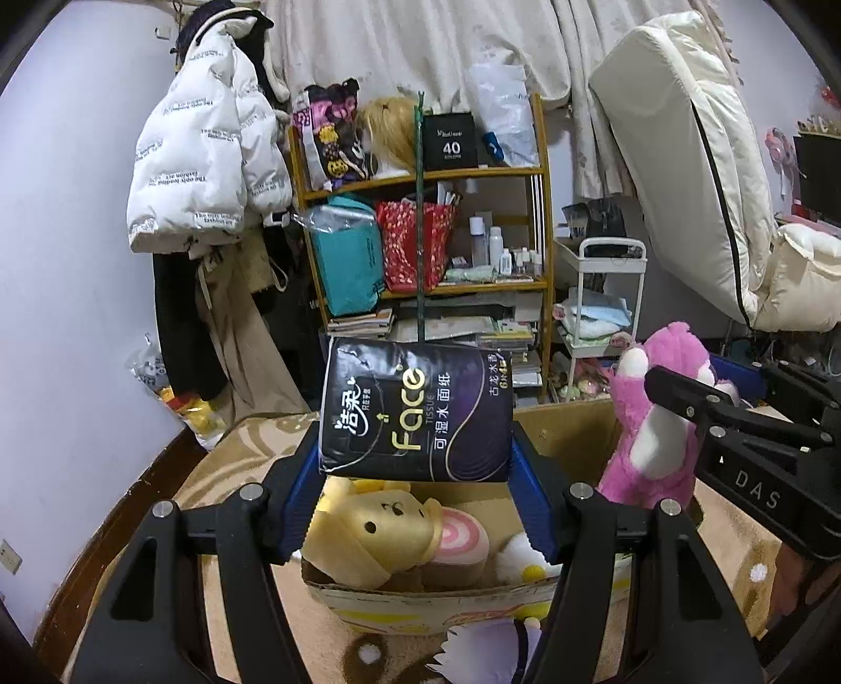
**Question:** Relative to the cardboard box @ (579,433), is the camera's pointing error a rightward one?
1. no
2. yes
**Answer:** 1.

**Question:** Which one, the purple-white plush @ (655,456) or the yellow bear plush @ (369,530), is not the rightmost of the two?
1. the purple-white plush
2. the yellow bear plush
**Answer:** 2.

**Question:** Would a robot be mistaken if it reported that the black tissue pack @ (404,412) appears left of the purple-white plush @ (655,456) in the camera image?
1. yes
2. no
**Answer:** 2.

**Question:** From the point of view of a person staring straight into this camera, is the cardboard box @ (579,433) toward their left or right?
1. right
2. left
**Answer:** 2.

**Question:** Sliding a ruler held flat across the picture from its bottom edge upward, which of the black tissue pack @ (404,412) or the yellow bear plush @ (369,530) does the ruler reach first?
1. the yellow bear plush
2. the black tissue pack
**Answer:** 1.

**Question:** Measuring in pixels up from the bottom edge of the photo, is the pink swirl roll plush @ (457,566) at a greater height than the purple-white plush @ (655,456)?
1. yes
2. no
**Answer:** 2.

